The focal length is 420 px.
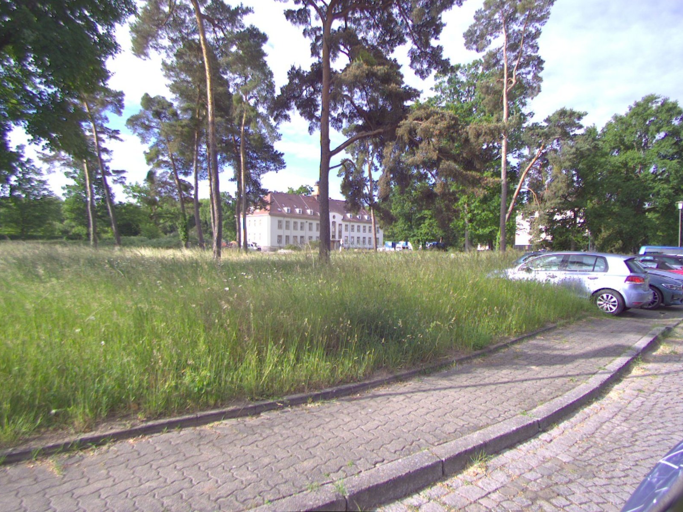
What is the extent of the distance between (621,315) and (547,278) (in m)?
2.18

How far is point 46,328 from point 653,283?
13775 millimetres

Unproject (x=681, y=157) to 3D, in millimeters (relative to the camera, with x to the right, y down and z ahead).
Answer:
(51339, -14345, 65044)

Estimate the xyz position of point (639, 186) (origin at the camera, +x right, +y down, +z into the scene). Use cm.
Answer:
(4676, -1058, 6745)

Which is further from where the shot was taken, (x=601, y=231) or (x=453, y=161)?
(x=601, y=231)

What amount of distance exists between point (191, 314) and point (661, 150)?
3232 inches

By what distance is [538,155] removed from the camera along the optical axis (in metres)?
55.5

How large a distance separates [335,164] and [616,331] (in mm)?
11568

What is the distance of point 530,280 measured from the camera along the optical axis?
918 centimetres

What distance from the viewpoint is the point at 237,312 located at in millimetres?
5063

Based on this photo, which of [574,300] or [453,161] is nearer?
[574,300]

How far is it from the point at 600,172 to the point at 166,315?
76412mm

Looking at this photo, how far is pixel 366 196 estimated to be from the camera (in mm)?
16210

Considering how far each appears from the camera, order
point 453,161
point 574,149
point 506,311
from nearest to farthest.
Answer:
point 506,311 → point 453,161 → point 574,149

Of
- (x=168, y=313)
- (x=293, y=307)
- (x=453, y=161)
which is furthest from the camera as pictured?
(x=453, y=161)

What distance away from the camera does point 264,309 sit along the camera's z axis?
541 cm

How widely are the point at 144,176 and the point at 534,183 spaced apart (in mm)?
50328

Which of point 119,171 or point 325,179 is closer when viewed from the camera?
point 325,179

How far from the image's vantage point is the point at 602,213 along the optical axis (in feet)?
213

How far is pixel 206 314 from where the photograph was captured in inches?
197

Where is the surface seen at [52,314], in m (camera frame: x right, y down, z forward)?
(-3.27, 0.64, 4.72)

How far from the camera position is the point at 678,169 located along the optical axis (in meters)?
65.0

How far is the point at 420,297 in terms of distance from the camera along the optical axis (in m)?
6.30
